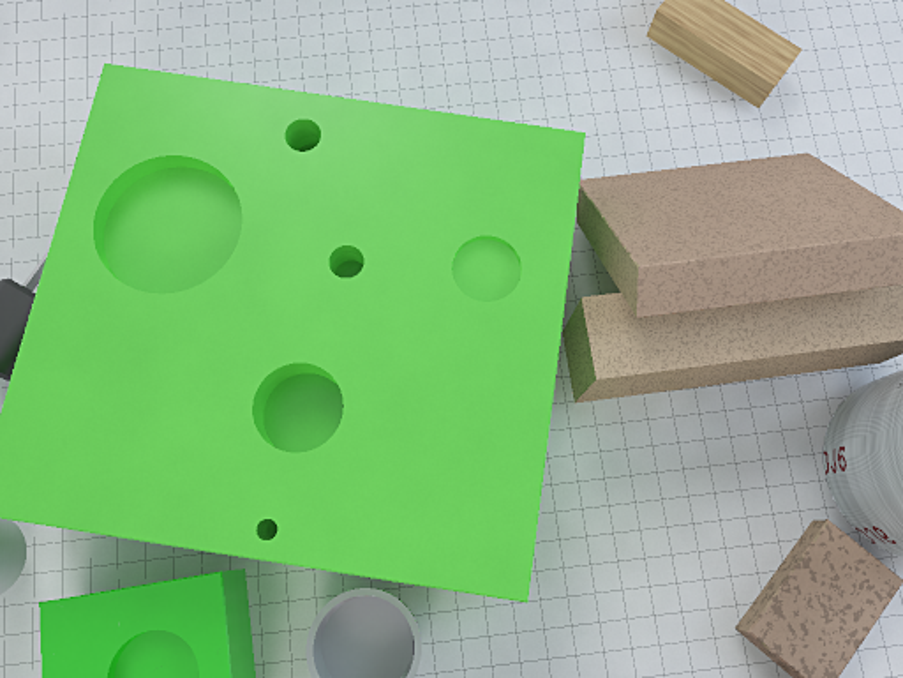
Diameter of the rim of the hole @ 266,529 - 0.007 meters
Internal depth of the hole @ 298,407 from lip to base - 0.017 meters
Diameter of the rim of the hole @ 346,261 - 0.012 meters
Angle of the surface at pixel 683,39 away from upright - 1 degree
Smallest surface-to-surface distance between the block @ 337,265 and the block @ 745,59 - 0.095 meters
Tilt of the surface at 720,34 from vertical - 90 degrees
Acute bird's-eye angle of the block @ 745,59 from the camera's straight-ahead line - 55 degrees
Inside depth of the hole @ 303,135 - 0.019 meters
